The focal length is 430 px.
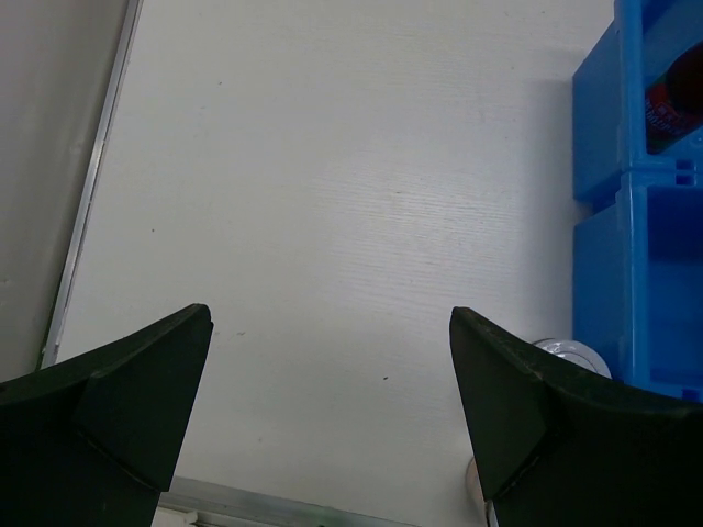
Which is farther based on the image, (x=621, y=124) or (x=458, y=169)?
(x=458, y=169)

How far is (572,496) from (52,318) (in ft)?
1.627

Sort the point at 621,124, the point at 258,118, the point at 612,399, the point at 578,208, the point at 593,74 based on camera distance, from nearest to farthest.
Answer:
1. the point at 612,399
2. the point at 621,124
3. the point at 593,74
4. the point at 578,208
5. the point at 258,118

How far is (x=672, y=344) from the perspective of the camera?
374 mm

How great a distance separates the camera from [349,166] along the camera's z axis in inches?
16.56

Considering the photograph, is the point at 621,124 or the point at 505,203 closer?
the point at 621,124

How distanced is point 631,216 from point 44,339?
0.531 m

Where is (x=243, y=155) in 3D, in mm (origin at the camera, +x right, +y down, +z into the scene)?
(-100, -112, 431)

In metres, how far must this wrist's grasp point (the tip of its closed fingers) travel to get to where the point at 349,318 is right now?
0.253

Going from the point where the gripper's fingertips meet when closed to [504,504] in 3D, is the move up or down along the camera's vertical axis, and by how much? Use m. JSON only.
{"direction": "down", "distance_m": 0.038}

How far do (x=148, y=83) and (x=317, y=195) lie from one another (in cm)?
22.1

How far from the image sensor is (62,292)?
0.431m

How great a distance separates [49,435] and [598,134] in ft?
1.330

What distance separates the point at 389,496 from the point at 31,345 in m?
0.383

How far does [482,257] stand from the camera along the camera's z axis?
15.72 inches

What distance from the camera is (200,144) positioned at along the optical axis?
1.431 feet

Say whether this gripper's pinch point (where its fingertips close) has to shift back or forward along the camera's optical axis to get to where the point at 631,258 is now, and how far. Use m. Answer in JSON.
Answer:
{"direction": "forward", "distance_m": 0.133}

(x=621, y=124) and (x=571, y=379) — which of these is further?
(x=621, y=124)

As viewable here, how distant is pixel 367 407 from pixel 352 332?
0.069m

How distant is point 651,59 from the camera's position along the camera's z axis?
0.384 metres

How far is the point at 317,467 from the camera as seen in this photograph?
385mm

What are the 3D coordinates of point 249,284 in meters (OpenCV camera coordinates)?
(-0.089, 0.016, 0.412)

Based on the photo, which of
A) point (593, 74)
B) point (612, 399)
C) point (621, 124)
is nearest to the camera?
point (612, 399)

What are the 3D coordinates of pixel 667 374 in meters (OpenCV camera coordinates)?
(0.274, 0.091, 0.361)

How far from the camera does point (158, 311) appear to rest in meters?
0.416

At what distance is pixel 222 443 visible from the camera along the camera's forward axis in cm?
39.5

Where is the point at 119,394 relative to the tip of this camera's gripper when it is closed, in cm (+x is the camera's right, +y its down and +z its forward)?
(-4.3, 1.1, -5.7)
